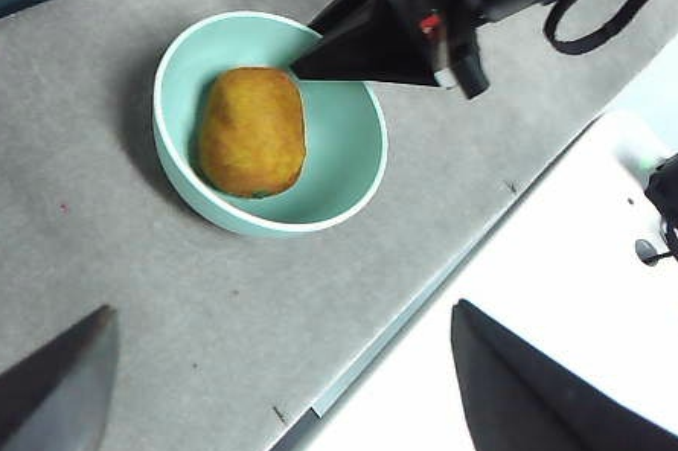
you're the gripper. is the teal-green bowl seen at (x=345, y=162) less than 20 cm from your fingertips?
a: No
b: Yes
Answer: a
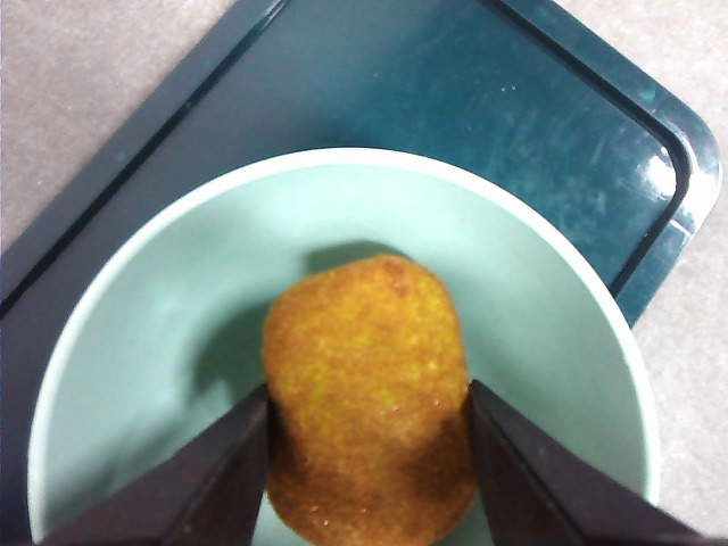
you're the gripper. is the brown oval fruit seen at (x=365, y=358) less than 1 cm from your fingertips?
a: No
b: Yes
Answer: a
